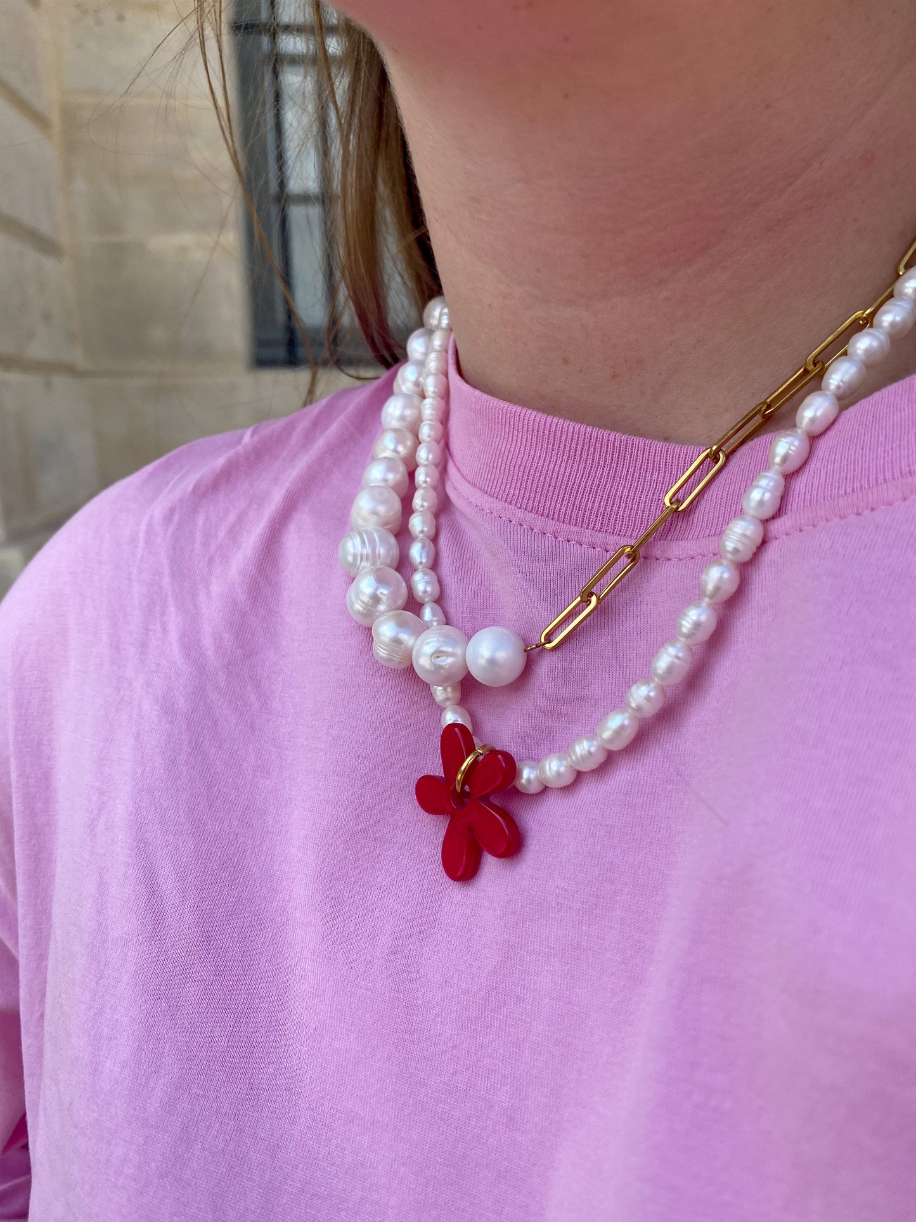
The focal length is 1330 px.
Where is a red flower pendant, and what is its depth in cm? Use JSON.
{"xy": [470, 802], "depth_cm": 25.0}
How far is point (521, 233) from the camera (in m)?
0.260
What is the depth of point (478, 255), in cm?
27.2
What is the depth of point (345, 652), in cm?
28.1
